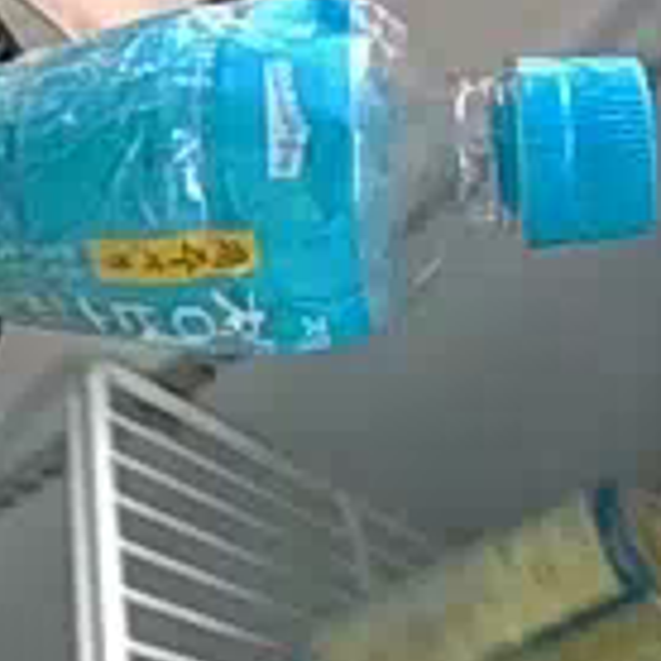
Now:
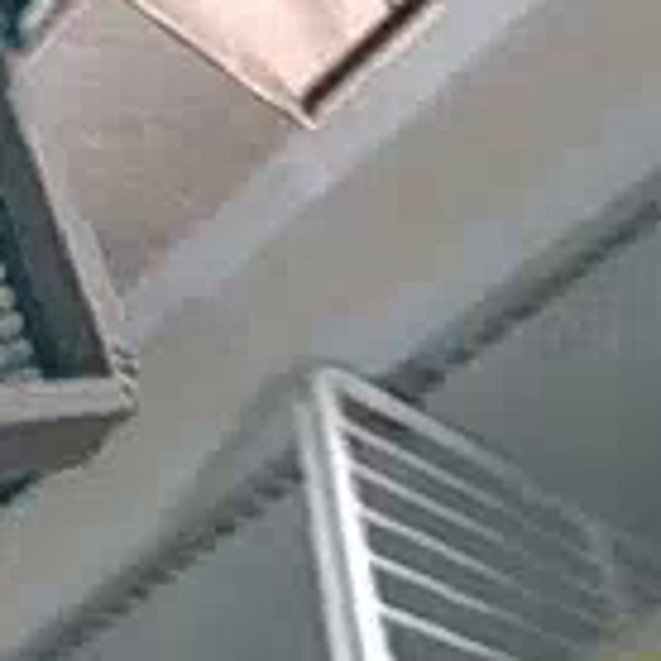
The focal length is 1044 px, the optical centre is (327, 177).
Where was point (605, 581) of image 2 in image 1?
[355, 559]
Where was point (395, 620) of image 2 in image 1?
[137, 601]
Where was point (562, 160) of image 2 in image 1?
hidden
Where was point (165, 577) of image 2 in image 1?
out of view
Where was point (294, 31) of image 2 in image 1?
out of view
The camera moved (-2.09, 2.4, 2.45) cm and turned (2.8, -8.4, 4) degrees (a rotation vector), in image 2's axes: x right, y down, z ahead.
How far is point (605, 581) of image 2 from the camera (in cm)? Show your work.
In image 1: (355, 559)
Lens distortion: small
Without the rotation = (355, 559) rotated by (-2.8, 8.4, -4) degrees = (542, 617)
Disparity in x = 542 − 605 = -63 px
Pixels from centre = 542 − 327 = 215 px
Depth = (focal length × move right − pixels from centre × move ahead) ÷ disparity = (1044 × (-2.09) − 215 × 2.45) ÷ (-63) = (-2181.96 − 526.75) ÷ (-63) = -2708.71 ÷ (-63) = 43.0 cm
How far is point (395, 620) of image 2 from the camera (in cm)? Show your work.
In image 1: (137, 601)
Lens distortion: small
Without the rotation = (137, 601) rotated by (-2.8, 8.4, -4) degrees = (322, 662)
Disparity in x = 322 − 395 = -73 px
Pixels from centre = 322 − 327 = -5 px
Depth = (focal length × move right − pixels from centre × move ahead) ÷ disparity = (1044 × (-2.09) − (-5) × 2.45) ÷ (-73) = (-2181.96 − (-12.25)) ÷ (-73) = -2169.71 ÷ (-73) = 29.7 cm
